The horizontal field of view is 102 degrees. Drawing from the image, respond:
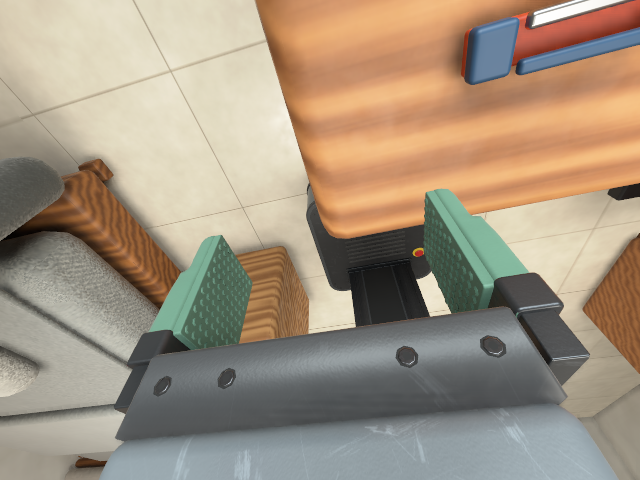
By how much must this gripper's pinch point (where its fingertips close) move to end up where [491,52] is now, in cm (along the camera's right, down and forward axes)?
(11.2, -12.8, 4.4)

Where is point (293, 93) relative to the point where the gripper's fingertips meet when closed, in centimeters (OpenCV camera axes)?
(-2.5, -12.3, 8.5)

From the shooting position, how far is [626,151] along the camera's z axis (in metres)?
0.247

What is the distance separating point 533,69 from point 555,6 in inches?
1.29

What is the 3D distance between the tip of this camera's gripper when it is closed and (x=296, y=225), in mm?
1148

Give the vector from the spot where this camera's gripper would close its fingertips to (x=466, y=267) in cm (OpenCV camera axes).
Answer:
(4.3, 0.7, -4.8)

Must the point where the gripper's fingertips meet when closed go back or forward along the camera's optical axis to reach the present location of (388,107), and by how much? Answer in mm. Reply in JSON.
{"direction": "forward", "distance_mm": 88}

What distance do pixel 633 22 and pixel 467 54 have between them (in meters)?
0.110

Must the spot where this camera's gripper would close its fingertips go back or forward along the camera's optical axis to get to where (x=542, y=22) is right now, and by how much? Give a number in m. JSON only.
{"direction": "forward", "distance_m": 0.033}

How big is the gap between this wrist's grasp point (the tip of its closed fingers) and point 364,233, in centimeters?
18.9

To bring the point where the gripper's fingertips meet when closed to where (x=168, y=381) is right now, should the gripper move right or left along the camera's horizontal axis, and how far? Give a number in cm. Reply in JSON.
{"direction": "left", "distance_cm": 4.2}

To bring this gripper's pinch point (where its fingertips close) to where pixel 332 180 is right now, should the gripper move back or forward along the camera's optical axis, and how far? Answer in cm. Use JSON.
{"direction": "forward", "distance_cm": 13.2}

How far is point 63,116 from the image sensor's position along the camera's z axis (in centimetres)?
93.4

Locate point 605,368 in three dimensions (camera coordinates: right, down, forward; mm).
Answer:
(2638, 1187, 2411)

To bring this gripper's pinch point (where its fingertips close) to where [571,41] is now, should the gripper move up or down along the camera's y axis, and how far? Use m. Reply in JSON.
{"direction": "up", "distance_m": 0.141}

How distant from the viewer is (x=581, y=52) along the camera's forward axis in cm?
17.4

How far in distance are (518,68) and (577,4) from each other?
1.48 inches

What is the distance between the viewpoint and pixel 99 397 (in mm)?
1322

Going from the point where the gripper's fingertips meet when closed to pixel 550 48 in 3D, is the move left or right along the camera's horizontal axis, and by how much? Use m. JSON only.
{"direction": "right", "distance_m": 0.161}

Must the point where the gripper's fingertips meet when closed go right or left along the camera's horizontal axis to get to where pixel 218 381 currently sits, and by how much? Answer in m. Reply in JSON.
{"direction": "left", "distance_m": 0.028}
